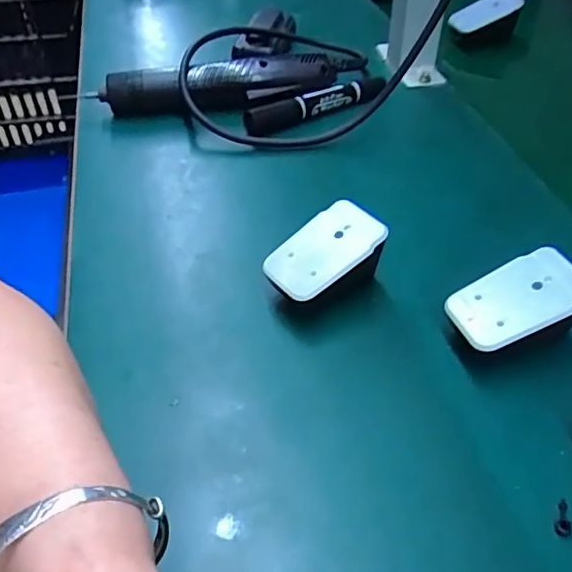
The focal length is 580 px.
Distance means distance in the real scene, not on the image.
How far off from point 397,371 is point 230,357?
9.3cm

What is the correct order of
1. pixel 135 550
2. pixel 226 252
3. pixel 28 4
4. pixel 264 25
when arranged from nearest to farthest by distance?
pixel 135 550
pixel 226 252
pixel 264 25
pixel 28 4

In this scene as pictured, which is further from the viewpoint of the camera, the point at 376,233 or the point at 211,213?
the point at 211,213

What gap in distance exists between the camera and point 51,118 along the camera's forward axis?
2.977 ft

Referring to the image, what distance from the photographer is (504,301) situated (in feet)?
1.023

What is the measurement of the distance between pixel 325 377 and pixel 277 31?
0.395 metres

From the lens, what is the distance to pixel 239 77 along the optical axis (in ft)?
1.682

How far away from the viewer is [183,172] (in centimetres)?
45.9

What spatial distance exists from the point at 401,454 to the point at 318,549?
2.50 inches

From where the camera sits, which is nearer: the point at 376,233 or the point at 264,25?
the point at 376,233

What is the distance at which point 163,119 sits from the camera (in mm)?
509

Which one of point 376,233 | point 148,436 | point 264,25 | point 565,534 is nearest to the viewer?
point 565,534

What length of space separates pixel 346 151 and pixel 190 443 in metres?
0.276

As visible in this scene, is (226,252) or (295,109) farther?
(295,109)

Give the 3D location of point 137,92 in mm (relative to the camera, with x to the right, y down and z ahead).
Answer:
(-129, -167, 511)

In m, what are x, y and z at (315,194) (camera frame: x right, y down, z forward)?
(0.022, -0.069, 0.445)

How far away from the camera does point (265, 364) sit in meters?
0.323

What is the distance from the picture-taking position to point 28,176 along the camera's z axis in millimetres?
897

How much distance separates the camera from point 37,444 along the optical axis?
0.677 feet

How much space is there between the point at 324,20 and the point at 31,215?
520 mm

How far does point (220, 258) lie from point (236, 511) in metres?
0.171

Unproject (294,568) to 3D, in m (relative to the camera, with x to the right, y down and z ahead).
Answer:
(0.004, 0.121, 0.247)

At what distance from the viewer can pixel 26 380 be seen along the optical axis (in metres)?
0.232
